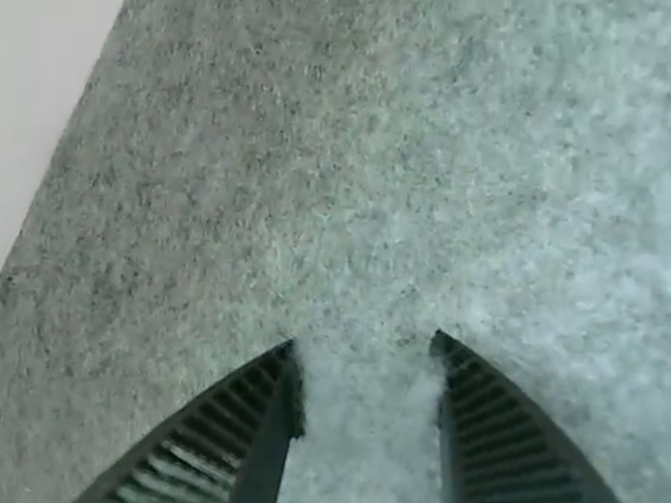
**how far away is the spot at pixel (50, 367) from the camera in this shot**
20.9 cm, roughly.

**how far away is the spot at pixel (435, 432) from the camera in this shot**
12.7 cm, roughly.

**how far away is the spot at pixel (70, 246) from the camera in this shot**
21.0 cm, roughly.

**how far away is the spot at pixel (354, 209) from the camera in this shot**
14.5 cm, roughly.

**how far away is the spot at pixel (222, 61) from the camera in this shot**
17.6 cm, roughly.

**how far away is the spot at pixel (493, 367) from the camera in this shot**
11.3 cm, roughly.

